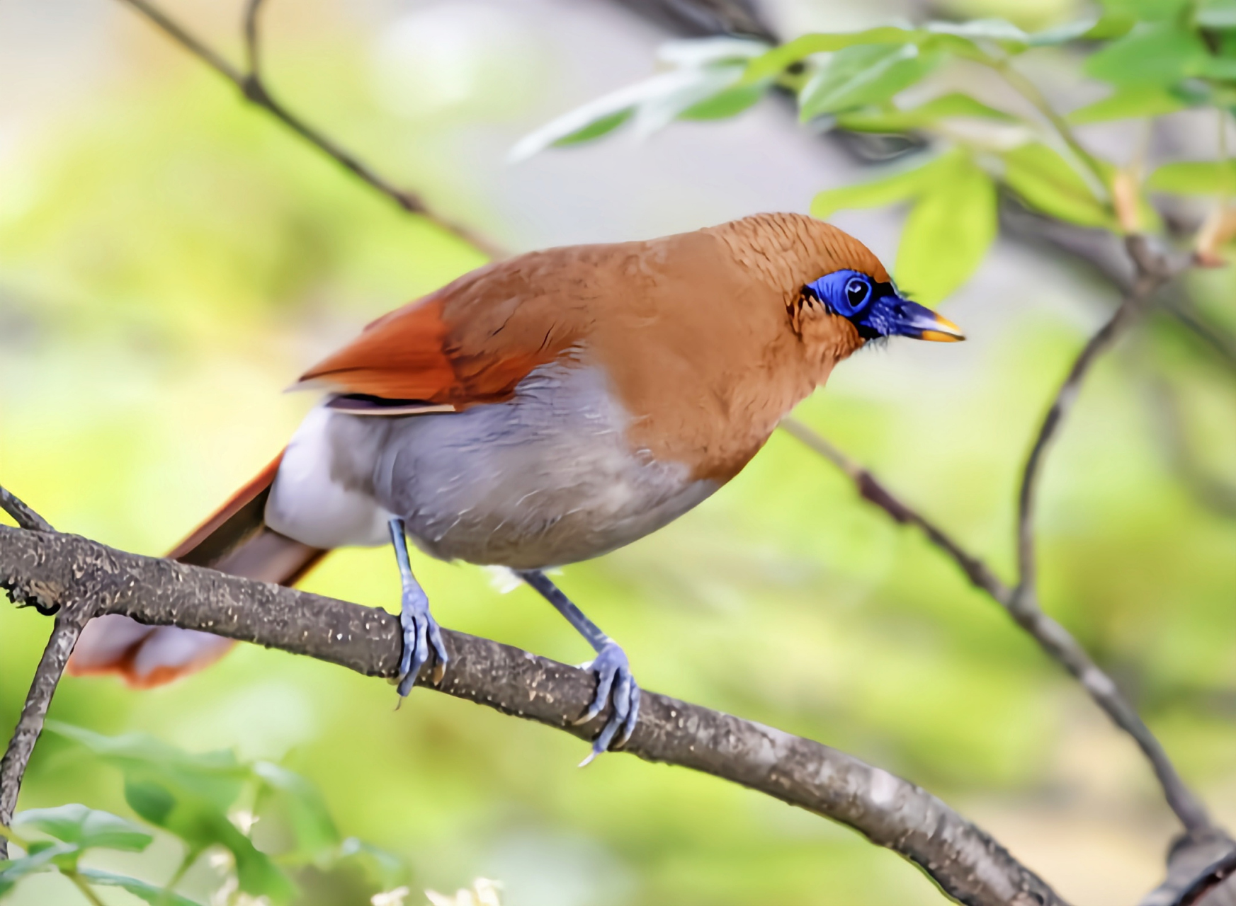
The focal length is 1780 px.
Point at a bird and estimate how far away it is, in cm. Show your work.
Pixel: (539, 424)
Edge pixels: (69, 664), (879, 263)
Size in pixels = √((879 - 69)² + (664 - 263)²) = 904 px
Real size ≈ 21.5 cm
Distance from the camera = focal length · real size / size in pixels = 1780 · 21.5 / 904 = 42.3 cm
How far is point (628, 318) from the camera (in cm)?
41.9
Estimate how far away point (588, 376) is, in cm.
41.3
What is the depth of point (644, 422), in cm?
40.7
